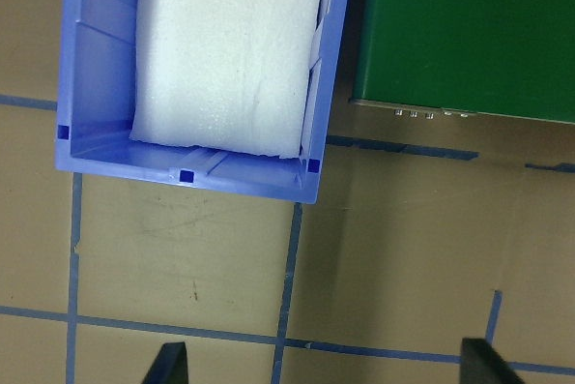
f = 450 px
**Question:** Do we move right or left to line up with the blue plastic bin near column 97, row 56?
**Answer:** Left

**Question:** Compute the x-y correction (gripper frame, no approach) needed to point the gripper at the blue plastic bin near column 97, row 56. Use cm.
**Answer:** 16.3 centimetres to the left, then 14.3 centimetres up

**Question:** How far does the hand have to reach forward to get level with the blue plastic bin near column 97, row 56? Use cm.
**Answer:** 21.1 centimetres

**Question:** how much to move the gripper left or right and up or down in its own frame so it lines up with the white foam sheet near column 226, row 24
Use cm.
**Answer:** 6.8 centimetres to the left, then 18.5 centimetres up

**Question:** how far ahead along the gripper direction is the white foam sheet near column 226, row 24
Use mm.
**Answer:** 279 millimetres

